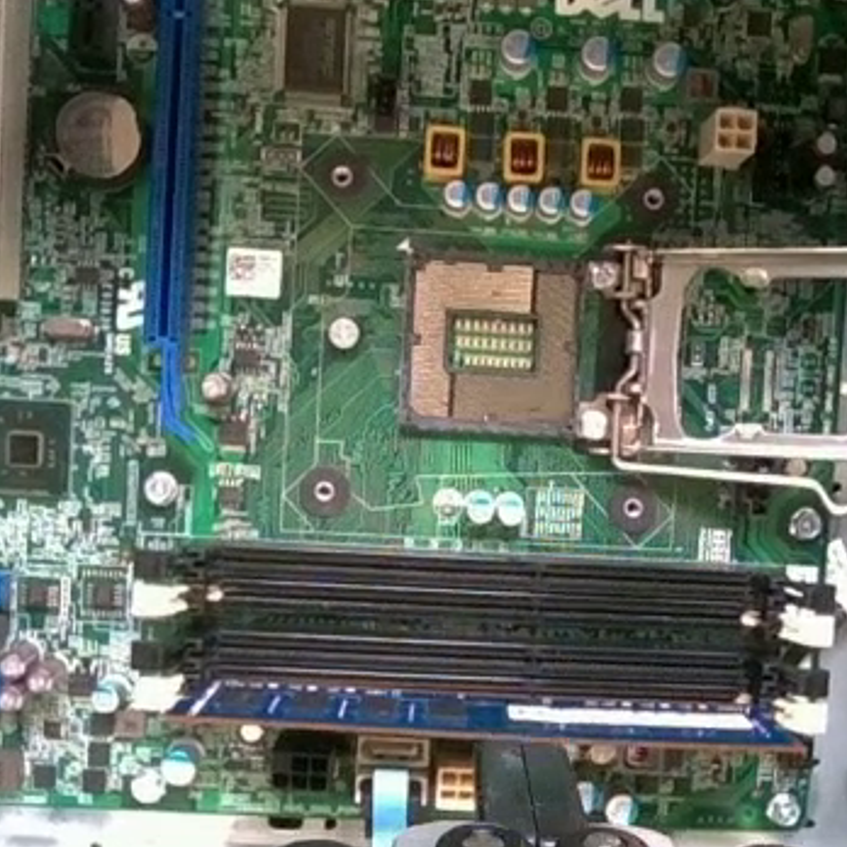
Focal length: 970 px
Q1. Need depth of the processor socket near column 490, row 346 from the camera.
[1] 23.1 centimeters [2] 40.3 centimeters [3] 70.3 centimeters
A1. [1]

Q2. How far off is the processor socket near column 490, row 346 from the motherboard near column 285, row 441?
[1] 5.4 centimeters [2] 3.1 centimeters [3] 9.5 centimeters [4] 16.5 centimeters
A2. [1]

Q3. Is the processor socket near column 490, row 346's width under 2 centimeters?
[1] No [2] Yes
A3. [1]

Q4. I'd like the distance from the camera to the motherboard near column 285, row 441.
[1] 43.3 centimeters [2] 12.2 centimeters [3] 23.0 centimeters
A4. [3]

